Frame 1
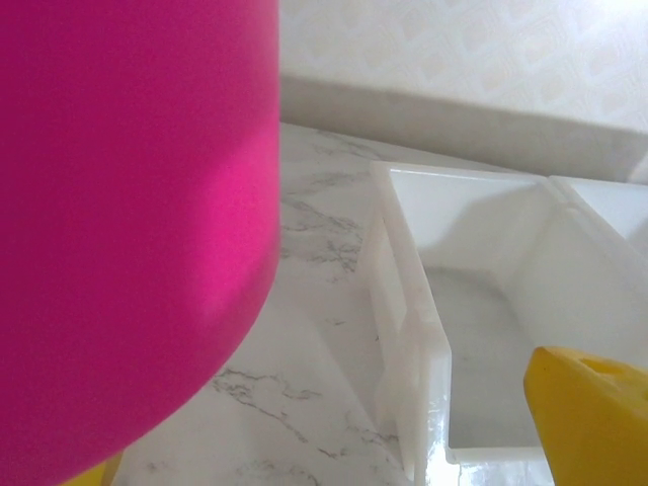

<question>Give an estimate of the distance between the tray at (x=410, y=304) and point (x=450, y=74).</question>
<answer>About 0.344 m</answer>
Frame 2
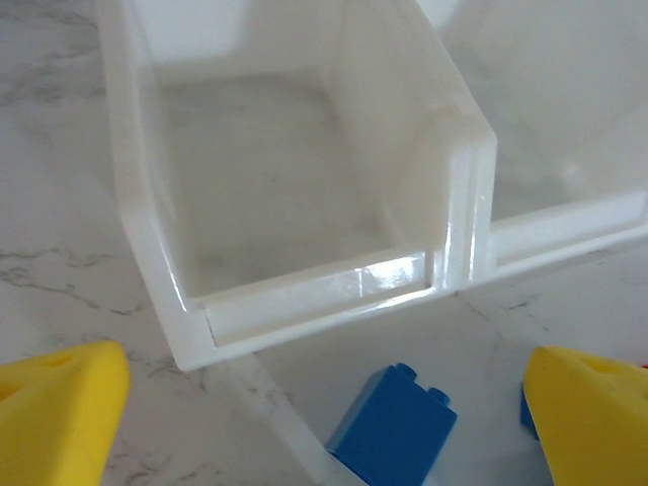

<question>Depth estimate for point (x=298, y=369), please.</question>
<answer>About 0.180 m</answer>
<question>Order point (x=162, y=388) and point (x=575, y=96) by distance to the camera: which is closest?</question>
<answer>Point (x=162, y=388)</answer>
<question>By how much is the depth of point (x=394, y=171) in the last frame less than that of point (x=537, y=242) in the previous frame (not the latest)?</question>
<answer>0.067 m</answer>
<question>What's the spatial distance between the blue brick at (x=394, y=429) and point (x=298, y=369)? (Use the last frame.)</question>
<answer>About 0.052 m</answer>
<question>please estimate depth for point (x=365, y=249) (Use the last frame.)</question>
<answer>About 0.208 m</answer>
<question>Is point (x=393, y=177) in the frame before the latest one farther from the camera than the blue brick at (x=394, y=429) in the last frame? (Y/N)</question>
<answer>Y</answer>
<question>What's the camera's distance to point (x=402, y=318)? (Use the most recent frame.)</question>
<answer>About 0.196 m</answer>
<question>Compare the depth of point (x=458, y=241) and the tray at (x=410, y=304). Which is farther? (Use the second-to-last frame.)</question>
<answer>Point (x=458, y=241)</answer>
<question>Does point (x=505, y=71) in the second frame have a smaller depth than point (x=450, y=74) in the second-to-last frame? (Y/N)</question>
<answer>Y</answer>
